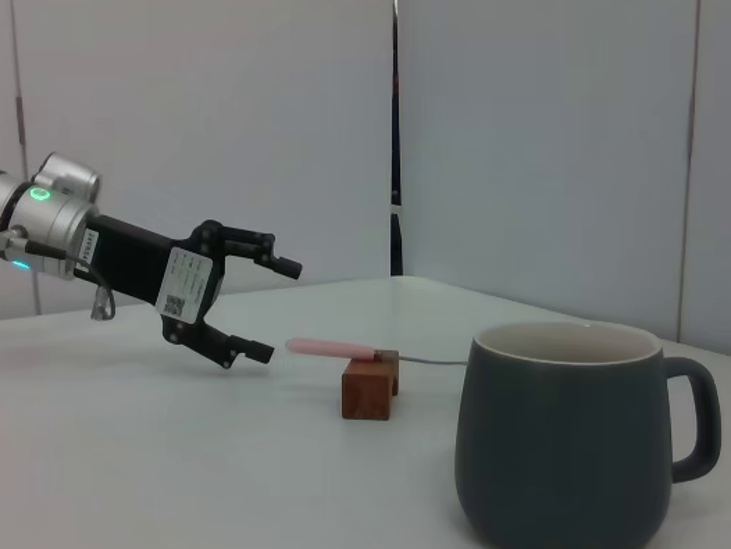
Prompt: is the spot at [621, 56] further away than 2000mm from cam
Response: no

Prompt: What's the z-distance of the pink spoon at pixel [330, 345] from the camera in millimeters? Number only.
Response: 558

Prompt: Need depth of the spot at [11, 2] from the camera. [millimeters] Number only.
Response: 783

Prompt: Can you measure the spot at [621, 56] to the pink spoon at pixel [330, 345] in millimeters? Number only.
Response: 371

Prompt: the camera and the spot at [96, 353] less than 1000mm apart?
Response: yes

Prompt: Depth reading at the spot at [474, 460] in millimeters? Number only.
Response: 355

Prompt: Distance from the spot at [47, 332] to the spot at [11, 2] in millimeters? Number only.
Response: 305

